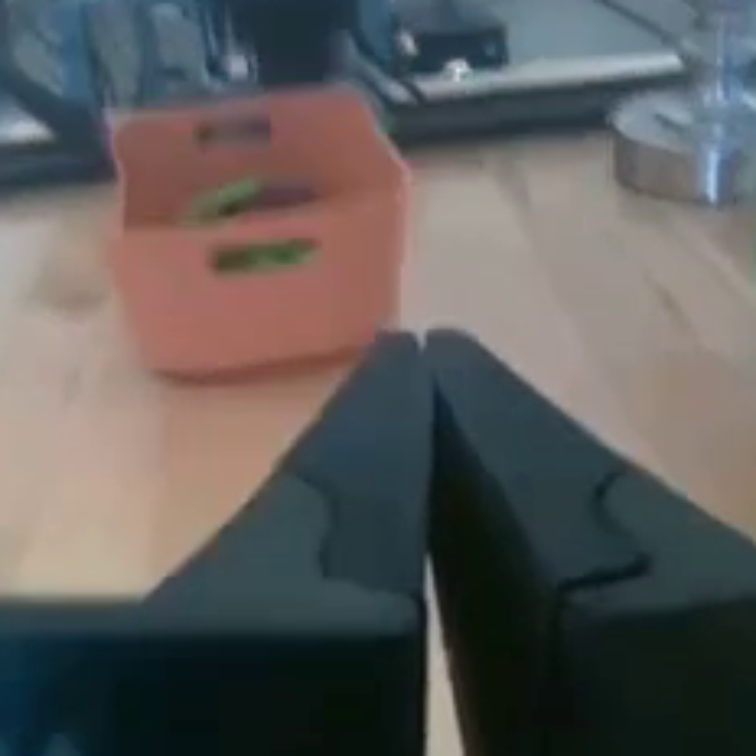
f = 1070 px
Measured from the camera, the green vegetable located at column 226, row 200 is 0.62 m away.
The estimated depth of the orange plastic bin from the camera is 0.47 m.
